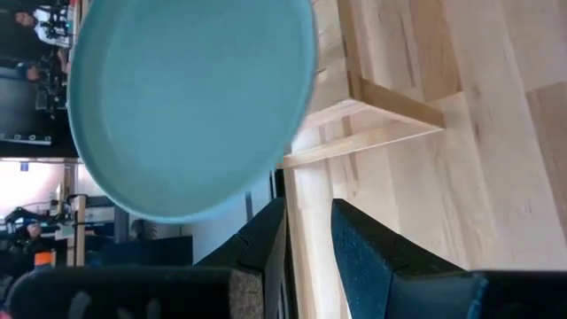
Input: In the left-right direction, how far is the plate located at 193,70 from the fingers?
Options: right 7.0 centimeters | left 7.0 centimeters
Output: left 7.0 centimeters
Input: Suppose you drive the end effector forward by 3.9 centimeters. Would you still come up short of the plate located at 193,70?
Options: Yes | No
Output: Yes
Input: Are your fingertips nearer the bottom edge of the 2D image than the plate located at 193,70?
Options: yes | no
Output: yes
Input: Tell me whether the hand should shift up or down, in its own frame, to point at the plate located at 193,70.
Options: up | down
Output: up
